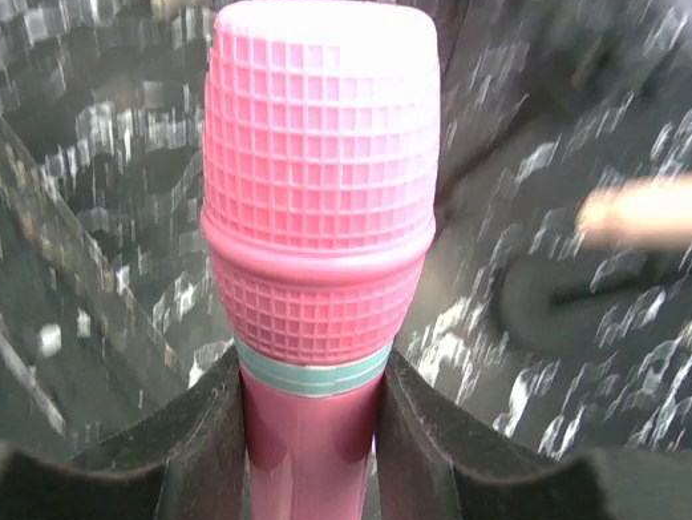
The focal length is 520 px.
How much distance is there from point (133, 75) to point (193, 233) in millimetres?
159

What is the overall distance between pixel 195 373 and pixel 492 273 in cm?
29.5

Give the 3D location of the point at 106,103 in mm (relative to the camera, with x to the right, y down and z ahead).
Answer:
(-216, -141, 464)

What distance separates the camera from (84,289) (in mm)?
429

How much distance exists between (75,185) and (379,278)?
1.420 feet

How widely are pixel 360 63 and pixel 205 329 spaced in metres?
0.40

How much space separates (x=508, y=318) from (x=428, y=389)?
425mm

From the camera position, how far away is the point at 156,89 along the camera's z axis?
0.48 meters

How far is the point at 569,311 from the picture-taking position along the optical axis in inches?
20.65

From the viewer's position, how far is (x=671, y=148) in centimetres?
60.4

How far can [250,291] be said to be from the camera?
3.57 inches

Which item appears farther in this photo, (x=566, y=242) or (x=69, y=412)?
(x=566, y=242)

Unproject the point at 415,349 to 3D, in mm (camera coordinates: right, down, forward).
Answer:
(64, 83, 483)

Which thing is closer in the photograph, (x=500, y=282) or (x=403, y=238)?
(x=403, y=238)

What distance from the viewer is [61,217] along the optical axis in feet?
1.43

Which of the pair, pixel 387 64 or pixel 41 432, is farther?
pixel 41 432

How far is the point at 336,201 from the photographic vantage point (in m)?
0.08

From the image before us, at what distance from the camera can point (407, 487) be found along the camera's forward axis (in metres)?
0.09

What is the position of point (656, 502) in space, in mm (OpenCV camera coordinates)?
(19, 15, 32)

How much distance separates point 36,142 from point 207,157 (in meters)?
0.44

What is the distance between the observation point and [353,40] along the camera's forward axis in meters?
0.07

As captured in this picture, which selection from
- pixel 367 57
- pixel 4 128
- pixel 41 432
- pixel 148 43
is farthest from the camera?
pixel 148 43

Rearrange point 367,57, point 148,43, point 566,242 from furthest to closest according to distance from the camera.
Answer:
point 566,242 → point 148,43 → point 367,57
